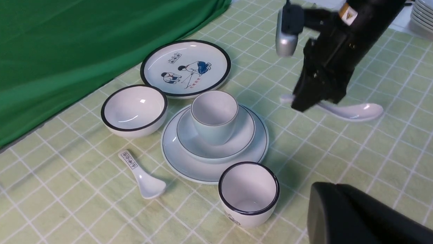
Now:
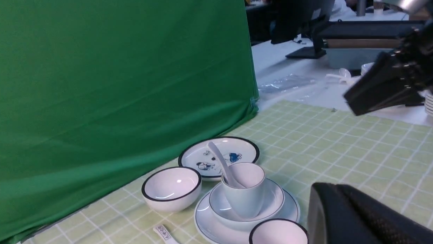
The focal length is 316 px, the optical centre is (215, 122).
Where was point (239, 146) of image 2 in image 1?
[208, 52]
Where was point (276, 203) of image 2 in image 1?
[246, 132]
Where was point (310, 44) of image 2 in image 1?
out of view
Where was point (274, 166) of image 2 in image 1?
[246, 81]
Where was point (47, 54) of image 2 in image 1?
out of view
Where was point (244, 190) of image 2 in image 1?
[215, 127]
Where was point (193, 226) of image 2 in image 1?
[160, 153]
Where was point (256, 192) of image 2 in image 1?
[227, 126]
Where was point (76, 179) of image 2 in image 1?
[23, 98]
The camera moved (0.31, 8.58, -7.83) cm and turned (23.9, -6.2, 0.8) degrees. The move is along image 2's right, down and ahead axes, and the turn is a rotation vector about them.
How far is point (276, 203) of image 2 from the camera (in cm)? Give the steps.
Match in image 1: (246, 132)
Lens distortion: small
Corrected for the turn = (246, 132) rotated by (-23.9, 6.2, -0.8) degrees = (288, 275)
Shift in y = 275 − 203 = 72 px
Pixels from centre = 275 − 122 = 153 px
Depth = (focal length × move down − pixels from centre × move ahead) / shift = (316 × 8.58 − 153 × (-7.83)) / 72 = (2711.28 − (-1197.99)) / 72 = 3909.27 / 72 = 54.3 cm
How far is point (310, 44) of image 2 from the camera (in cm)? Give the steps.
Match in image 1: out of view, so can't triangulate
Depth by eye ≈ 189.6 cm
